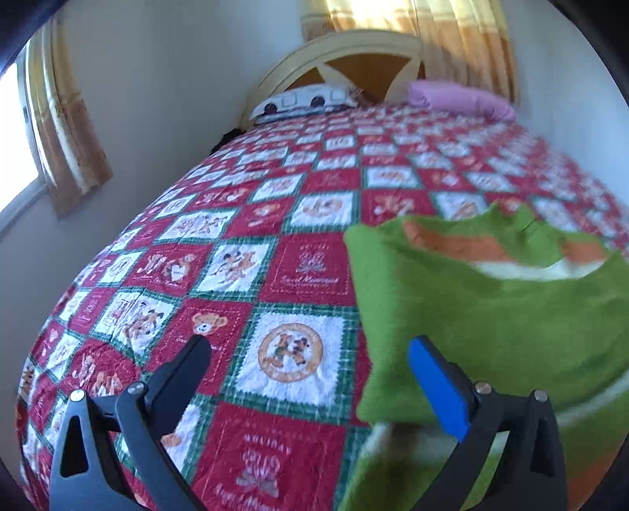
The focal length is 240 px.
<question>Which is more close to camera, the surface at 348,126 or the surface at 310,278?</question>
<answer>Closer: the surface at 310,278</answer>
<question>What's the straight distance from the surface at 478,317 over to the surface at 442,153 in cm?</question>
<answer>Estimated: 42.7 centimeters.</answer>
<question>What's the range from the camera to the surface at 416,281 in cm?</question>
<answer>I'd say 16.0 centimeters.</answer>
<question>Can you tell how far the surface at 478,317 is from the camera in cm?</question>
<answer>The surface at 478,317 sits about 14.1 centimeters away.</answer>
<question>Seen from the camera, which is farther off, the surface at 322,307 or the surface at 442,153?</question>
<answer>I think the surface at 442,153.</answer>
<question>For this image, determine the depth of the surface at 220,213. Use cm.</question>
<answer>37.5 centimeters or so.</answer>
<question>Straight-line distance, the surface at 220,213 to the surface at 322,307 in cm?</question>
<answer>Roughly 26.6 centimeters.</answer>
